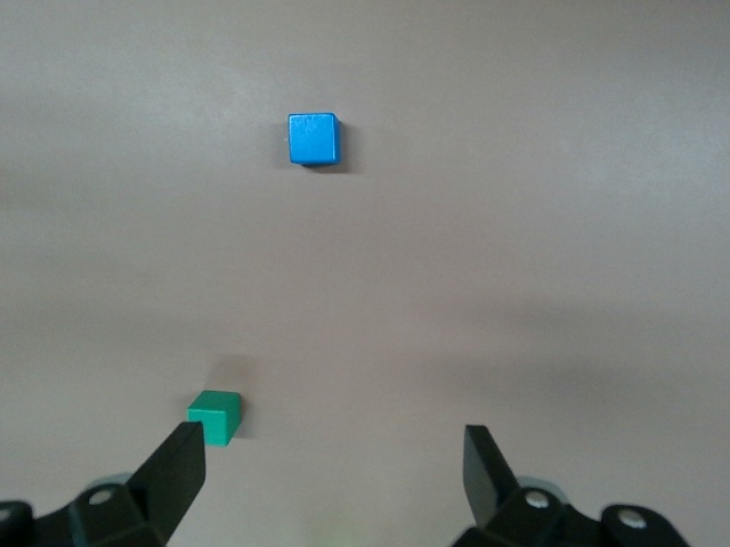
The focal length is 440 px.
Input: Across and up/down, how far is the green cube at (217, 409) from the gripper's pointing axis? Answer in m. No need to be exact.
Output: 0.17 metres left, then 0.15 metres down
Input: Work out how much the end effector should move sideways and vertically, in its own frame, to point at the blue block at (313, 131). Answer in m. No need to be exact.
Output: 0.04 metres left, then 0.17 metres up
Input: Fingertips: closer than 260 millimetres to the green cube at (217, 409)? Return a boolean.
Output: False
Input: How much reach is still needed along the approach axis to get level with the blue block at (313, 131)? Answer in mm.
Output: 320 millimetres
